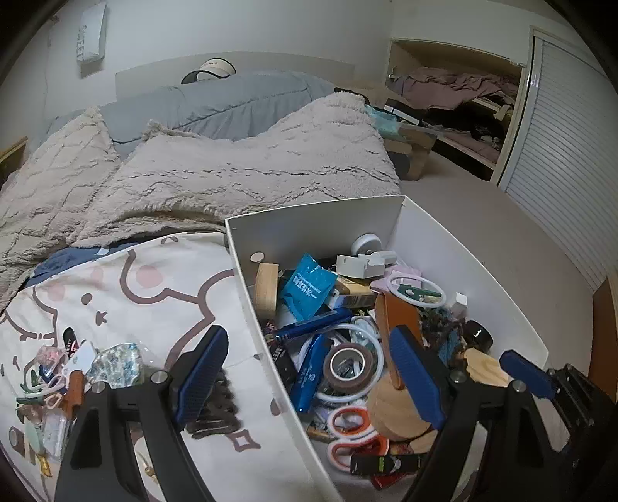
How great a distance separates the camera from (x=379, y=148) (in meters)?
0.40

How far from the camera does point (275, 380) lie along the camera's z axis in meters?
0.14

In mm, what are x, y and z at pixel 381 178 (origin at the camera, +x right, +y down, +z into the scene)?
(124, -145, 364)

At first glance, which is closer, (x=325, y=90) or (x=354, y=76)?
(x=325, y=90)

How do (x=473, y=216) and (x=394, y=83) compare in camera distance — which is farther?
(x=394, y=83)

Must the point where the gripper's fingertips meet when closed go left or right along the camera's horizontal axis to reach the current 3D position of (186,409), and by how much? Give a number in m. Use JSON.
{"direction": "left", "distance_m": 0.040}

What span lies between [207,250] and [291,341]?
0.668ft

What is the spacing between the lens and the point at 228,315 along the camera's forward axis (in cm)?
28.6

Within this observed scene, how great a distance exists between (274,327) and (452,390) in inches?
8.01

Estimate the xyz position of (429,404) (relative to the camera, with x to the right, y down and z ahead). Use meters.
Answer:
(0.042, 0.048, 0.064)

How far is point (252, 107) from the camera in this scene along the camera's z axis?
610 mm

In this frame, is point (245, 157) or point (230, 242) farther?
point (245, 157)

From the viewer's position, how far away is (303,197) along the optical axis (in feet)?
1.15

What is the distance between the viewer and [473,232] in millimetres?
502

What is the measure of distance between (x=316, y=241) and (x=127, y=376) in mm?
283

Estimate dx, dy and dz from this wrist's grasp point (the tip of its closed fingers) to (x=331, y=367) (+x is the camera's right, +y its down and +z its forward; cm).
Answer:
(2.1, 5.0, 5.5)

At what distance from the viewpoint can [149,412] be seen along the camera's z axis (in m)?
0.05

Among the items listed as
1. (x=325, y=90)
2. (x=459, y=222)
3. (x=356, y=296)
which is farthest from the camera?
(x=325, y=90)

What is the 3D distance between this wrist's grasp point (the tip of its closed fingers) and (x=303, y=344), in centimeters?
10.9

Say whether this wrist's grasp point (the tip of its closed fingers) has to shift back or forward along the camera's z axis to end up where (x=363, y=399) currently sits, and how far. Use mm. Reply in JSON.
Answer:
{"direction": "forward", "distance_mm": 52}

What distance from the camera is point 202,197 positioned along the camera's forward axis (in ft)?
1.11

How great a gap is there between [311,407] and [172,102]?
82.9 centimetres

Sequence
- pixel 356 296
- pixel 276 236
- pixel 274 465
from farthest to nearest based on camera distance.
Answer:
pixel 276 236
pixel 356 296
pixel 274 465

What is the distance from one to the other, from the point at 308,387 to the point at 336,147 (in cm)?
38.8

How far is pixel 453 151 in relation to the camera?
35.76 inches

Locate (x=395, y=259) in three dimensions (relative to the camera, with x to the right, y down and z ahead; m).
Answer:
(0.132, -0.009, 0.340)

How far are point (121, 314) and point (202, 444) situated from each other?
0.679 ft
